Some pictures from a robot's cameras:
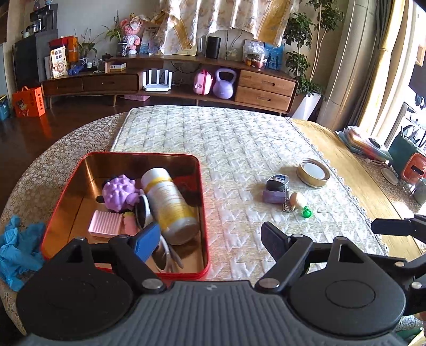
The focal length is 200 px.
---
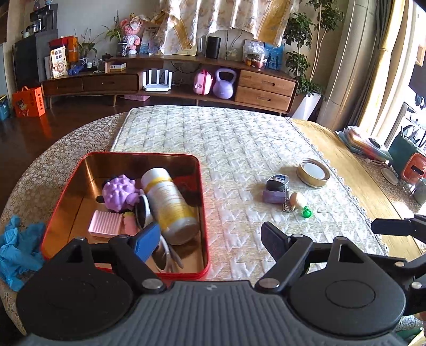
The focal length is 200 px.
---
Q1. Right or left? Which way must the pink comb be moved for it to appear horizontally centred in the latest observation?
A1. right

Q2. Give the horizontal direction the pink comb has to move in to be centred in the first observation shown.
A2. right

